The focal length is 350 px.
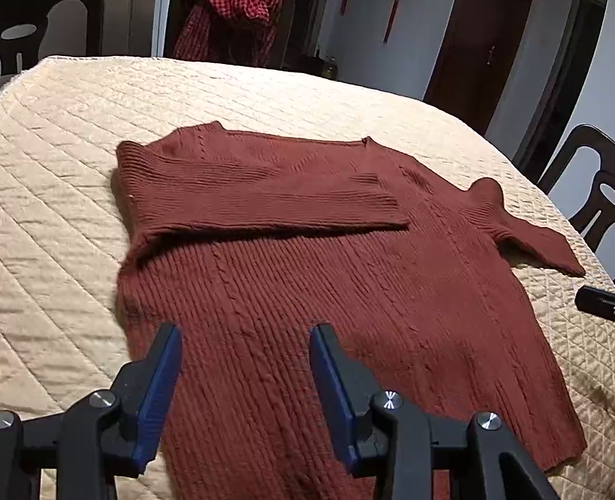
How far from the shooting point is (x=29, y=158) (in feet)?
0.810

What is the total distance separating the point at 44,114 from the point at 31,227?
22.3cm

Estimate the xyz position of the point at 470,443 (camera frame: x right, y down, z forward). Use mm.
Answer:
(42, 47, 70)

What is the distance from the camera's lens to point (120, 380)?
8.0 cm

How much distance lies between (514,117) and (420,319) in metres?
3.202

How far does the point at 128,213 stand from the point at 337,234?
0.531 feet

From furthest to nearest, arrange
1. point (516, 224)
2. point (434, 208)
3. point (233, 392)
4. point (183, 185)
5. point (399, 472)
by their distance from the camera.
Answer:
point (516, 224), point (434, 208), point (183, 185), point (233, 392), point (399, 472)

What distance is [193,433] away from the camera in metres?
0.135

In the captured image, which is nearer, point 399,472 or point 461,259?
point 399,472

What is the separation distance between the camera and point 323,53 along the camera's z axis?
330.5 cm

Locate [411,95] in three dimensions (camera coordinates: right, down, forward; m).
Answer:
(0.835, -1.152, 2.413)

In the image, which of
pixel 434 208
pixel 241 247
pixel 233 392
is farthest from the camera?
pixel 434 208

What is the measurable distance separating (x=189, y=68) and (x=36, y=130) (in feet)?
1.010

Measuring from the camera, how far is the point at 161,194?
239 millimetres

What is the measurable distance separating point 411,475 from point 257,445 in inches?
4.00

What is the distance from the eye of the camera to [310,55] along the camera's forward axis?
332.8 centimetres

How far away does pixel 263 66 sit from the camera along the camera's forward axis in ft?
3.287

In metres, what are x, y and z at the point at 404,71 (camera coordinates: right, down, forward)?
(0.798, -1.346, 2.387)

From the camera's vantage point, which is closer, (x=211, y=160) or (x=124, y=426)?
(x=124, y=426)

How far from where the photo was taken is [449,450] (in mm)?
71

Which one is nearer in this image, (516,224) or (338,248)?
(338,248)

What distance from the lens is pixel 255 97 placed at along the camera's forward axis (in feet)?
1.563

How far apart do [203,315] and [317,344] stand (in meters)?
0.091
